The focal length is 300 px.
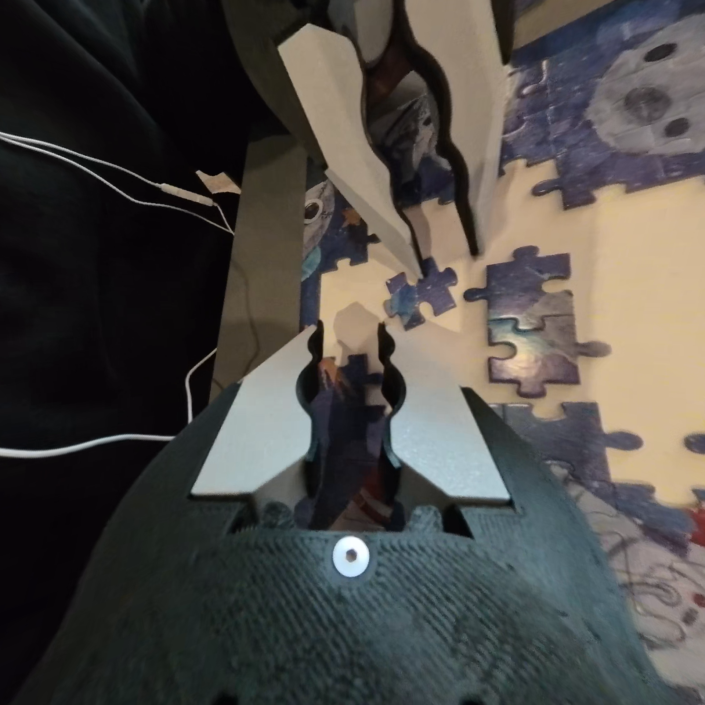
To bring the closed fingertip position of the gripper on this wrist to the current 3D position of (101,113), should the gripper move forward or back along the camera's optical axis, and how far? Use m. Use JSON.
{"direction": "forward", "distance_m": 0.041}

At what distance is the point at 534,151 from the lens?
13.9 centimetres

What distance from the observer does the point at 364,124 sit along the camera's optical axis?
0.375 feet

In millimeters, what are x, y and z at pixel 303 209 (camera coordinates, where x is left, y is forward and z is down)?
(34, 204, -99)

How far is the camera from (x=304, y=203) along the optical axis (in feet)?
0.673

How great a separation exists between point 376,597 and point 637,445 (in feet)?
0.363

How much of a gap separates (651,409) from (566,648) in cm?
9.9

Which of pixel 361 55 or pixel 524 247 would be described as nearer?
pixel 361 55

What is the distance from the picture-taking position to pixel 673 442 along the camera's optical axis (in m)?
0.098

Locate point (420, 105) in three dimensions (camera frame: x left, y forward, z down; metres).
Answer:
(-0.040, 0.174, -0.145)

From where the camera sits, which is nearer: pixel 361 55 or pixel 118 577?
pixel 118 577

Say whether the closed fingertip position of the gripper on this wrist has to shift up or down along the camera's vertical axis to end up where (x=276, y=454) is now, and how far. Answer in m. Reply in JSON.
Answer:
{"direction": "down", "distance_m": 0.039}

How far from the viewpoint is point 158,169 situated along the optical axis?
0.724 ft

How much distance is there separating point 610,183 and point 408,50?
0.096 meters

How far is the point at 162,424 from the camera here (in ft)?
0.656

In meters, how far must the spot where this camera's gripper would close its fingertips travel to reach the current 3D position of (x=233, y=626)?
0.124

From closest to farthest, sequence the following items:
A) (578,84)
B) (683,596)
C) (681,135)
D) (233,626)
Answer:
(233,626)
(683,596)
(681,135)
(578,84)

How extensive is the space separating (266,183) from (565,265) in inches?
8.32

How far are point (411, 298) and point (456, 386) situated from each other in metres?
0.071

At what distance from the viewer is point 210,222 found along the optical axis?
0.798 feet

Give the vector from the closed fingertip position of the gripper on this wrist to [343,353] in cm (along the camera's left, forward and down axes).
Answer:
(0.5, 1.3, 1.5)

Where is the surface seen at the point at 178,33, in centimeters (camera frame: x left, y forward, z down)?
(12.3, 20.9, -22.5)

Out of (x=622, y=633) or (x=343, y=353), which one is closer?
(x=622, y=633)

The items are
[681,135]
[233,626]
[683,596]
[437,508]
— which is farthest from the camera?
[681,135]

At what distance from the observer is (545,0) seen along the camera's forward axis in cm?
15.0

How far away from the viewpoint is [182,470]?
6.8 centimetres

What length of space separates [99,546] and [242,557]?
29 millimetres
